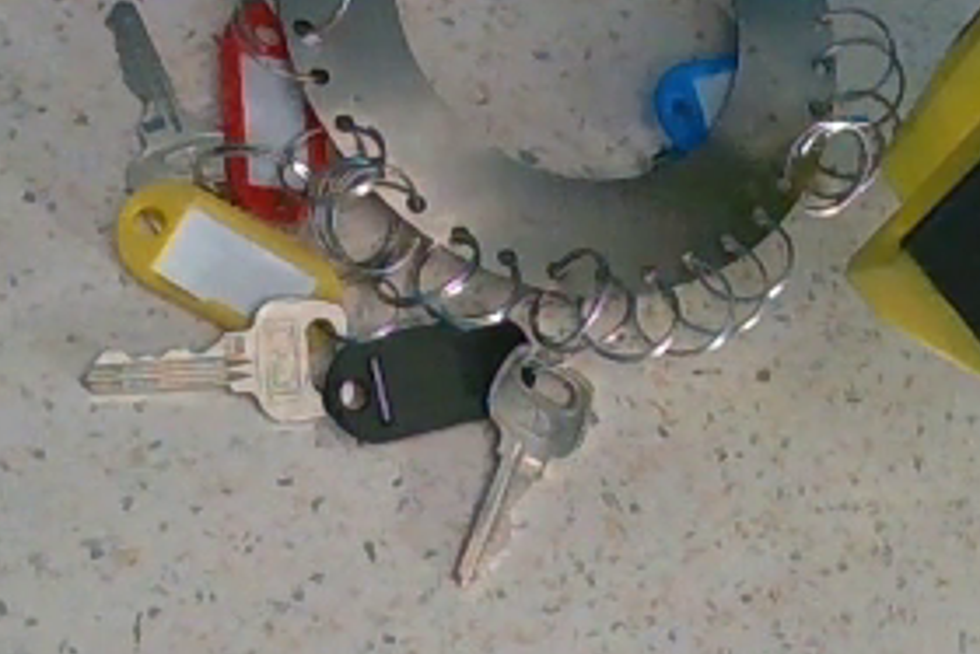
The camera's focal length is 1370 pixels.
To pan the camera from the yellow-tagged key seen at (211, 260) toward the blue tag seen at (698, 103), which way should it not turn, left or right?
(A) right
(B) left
B
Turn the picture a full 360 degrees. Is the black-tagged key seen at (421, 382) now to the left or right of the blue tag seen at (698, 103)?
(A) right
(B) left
B
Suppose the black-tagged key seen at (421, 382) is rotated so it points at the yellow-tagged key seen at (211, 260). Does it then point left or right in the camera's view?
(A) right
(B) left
B
